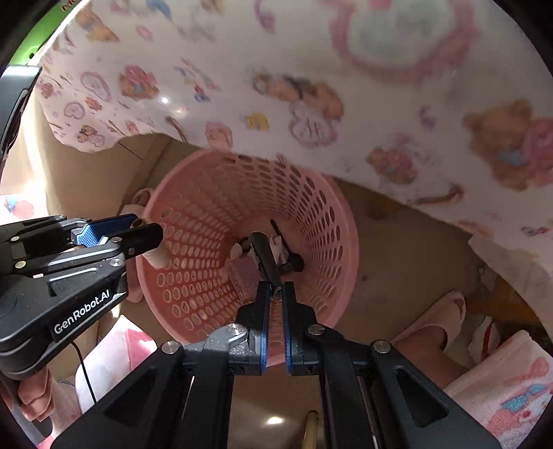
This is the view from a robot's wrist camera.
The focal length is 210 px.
### Is the spot at pixel (320, 189) or the spot at pixel (247, 288) the nearer one?
The spot at pixel (320, 189).

### Is the spot at pixel (140, 259) in excess of 6 in from the lens?
Yes.

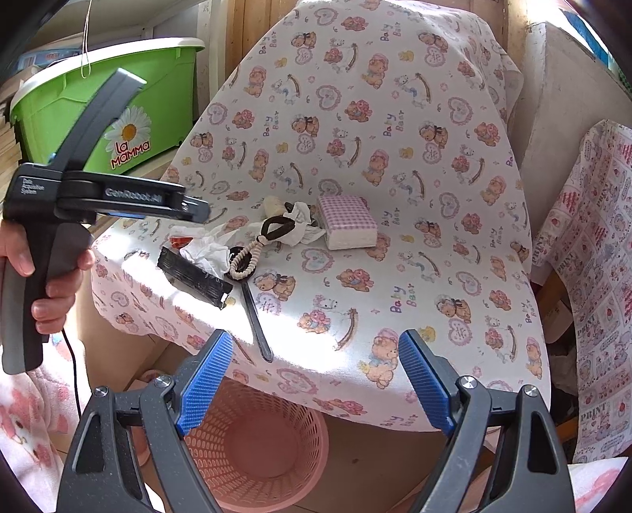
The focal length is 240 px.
### Is the spot at pixel (262, 470) or the spot at pixel (470, 347) the nearer one?
The spot at pixel (470, 347).

### Is the spot at pixel (417, 460) in excess of 10 in from the lens?
Yes.

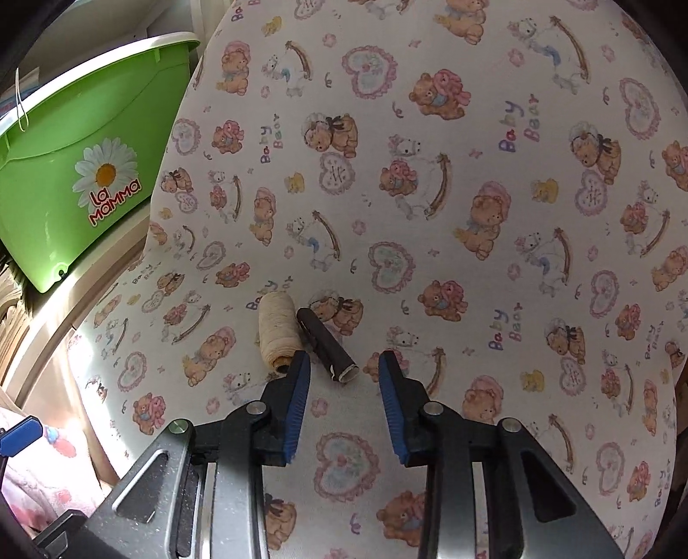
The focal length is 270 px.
### Is the spot at pixel (223, 335) or the spot at pixel (538, 184) the nearer one?
The spot at pixel (538, 184).

### Is the spot at pixel (350, 422) in excess of 2.6 in from the lens?
Yes.

